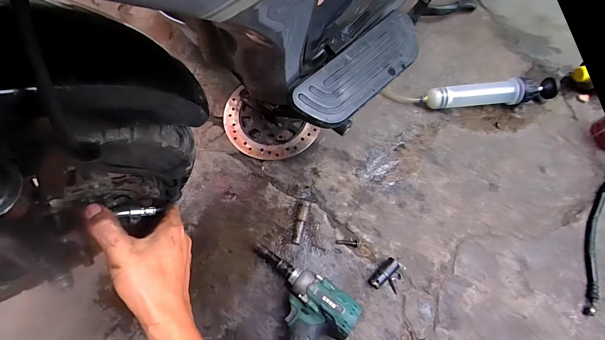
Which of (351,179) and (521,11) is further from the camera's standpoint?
(521,11)

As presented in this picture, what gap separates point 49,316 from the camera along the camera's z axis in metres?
0.533

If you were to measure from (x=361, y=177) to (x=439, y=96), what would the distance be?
0.239 meters

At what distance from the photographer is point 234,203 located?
612mm

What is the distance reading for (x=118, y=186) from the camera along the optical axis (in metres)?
0.337

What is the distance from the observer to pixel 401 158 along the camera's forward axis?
64.9cm

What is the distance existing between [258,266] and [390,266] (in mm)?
235

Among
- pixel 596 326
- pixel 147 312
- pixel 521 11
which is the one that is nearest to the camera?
pixel 147 312

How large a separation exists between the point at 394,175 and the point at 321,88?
0.351 metres

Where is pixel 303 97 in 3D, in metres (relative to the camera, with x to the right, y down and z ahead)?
(0.001, -0.078, 0.335)

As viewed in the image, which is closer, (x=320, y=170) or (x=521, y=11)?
(x=320, y=170)

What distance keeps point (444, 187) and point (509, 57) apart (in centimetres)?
37.3

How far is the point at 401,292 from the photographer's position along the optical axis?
547 mm

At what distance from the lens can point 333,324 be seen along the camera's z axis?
47.6 cm

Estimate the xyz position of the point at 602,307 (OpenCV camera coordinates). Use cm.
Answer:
(47.5, 21.8, 49.3)

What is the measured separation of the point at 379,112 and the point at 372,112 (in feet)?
0.060

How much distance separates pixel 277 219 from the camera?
0.597 meters

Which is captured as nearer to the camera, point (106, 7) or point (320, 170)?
point (320, 170)

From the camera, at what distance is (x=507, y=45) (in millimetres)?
740

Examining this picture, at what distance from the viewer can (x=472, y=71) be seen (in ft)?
2.380

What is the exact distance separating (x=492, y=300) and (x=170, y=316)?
1.666ft

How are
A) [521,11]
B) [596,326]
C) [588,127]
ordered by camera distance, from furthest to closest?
[521,11] > [588,127] > [596,326]

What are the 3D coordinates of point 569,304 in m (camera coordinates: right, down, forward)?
(0.427, 0.216, 0.498)
